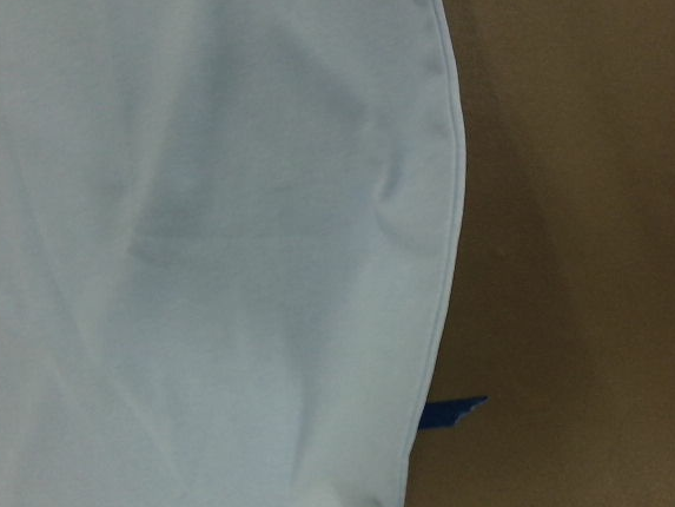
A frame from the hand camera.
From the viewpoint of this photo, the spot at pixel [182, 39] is 8.8 in away.
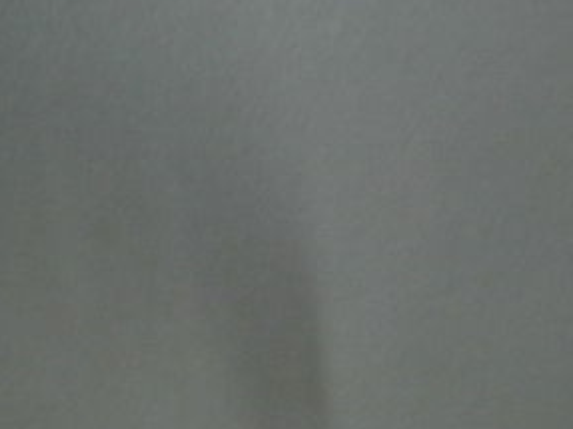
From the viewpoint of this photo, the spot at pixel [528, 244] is 9.1 in away.
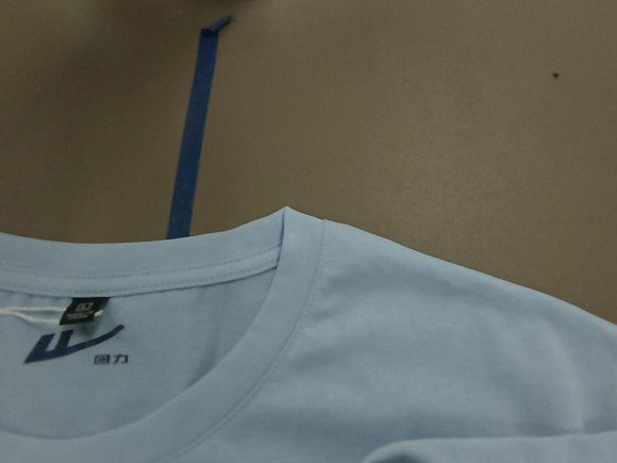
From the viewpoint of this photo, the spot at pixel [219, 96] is 9.9 in away.
